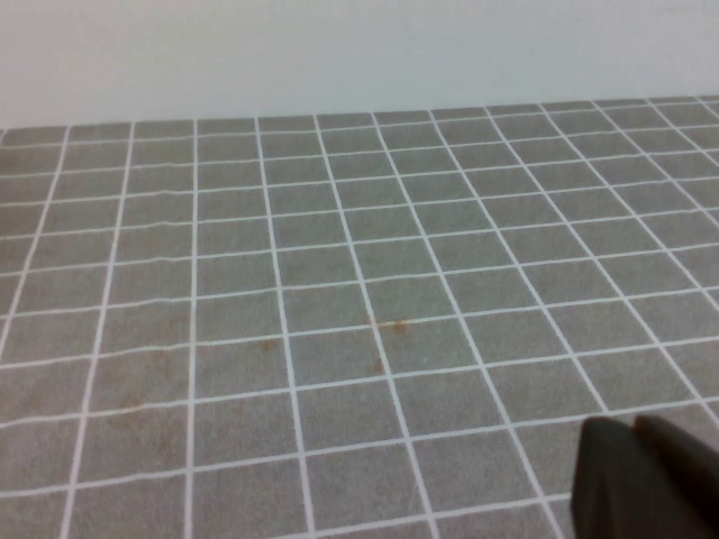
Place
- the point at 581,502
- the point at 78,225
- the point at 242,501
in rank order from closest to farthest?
the point at 581,502 < the point at 242,501 < the point at 78,225

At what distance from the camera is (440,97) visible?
607mm

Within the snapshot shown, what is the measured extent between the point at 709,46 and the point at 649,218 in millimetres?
246

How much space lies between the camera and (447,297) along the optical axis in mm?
412

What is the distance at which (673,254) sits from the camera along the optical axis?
18.13 inches

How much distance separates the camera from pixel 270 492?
29.9cm

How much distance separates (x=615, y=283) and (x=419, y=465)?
0.651ft

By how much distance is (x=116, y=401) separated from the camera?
32.9cm

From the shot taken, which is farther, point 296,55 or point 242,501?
point 296,55

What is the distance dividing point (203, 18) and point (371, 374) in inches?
13.01

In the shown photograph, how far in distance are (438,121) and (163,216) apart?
0.889 feet

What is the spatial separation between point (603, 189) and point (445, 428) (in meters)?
0.28

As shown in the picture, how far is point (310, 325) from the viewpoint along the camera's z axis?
1.261 ft

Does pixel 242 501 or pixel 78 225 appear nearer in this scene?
pixel 242 501

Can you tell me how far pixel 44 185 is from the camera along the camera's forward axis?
1.526 ft

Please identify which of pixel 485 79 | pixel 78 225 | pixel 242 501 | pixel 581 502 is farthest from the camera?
pixel 485 79

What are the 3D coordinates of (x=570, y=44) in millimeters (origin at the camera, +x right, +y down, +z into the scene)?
(194, -205, 600)

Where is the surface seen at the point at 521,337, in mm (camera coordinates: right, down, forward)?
(99, 35, 388)

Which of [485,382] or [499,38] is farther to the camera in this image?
[499,38]

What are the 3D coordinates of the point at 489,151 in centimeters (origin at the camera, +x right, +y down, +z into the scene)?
(11.5, -10.4, 55.9)

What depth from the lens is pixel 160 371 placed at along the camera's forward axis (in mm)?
347

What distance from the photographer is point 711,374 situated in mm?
374

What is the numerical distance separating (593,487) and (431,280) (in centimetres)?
32.1
